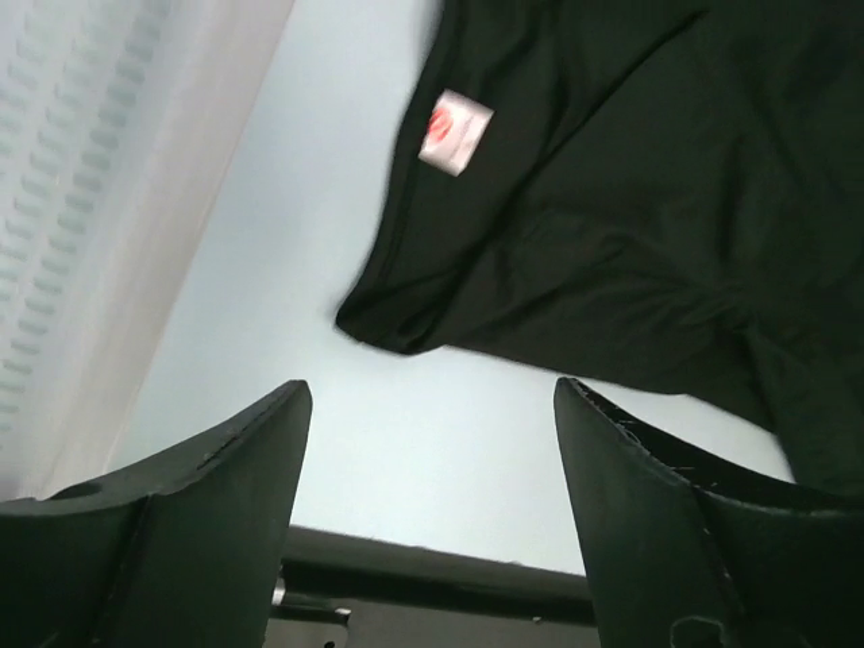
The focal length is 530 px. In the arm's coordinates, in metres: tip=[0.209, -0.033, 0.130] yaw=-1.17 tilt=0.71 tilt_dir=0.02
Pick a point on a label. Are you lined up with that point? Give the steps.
Label: pixel (454, 132)
Where the gripper would land if lowered straight down: (360, 311)
Error right in the image ≈ 0.049 m
Error up in the image ≈ 0.083 m
Image right, in the arm's axes = (cos(yaw), sin(yaw)) = (cos(-1.17), sin(-1.17)) = (0.390, -0.921)
Image up, in the arm's axes = (-sin(yaw), cos(yaw)) = (0.921, 0.390)
Move = error right × image right + error up × image up = 0.049 × (0.390, -0.921) + 0.083 × (0.921, 0.390) = (0.096, -0.013) m
New position = tip + move = (0.209, -0.033) + (0.096, -0.013) = (0.305, -0.046) m
Distance to move = √(0.096² + (-0.013)²) = 0.097 m
Lined up (within 0.02 m)? 0.097 ≥ 0.02, so no
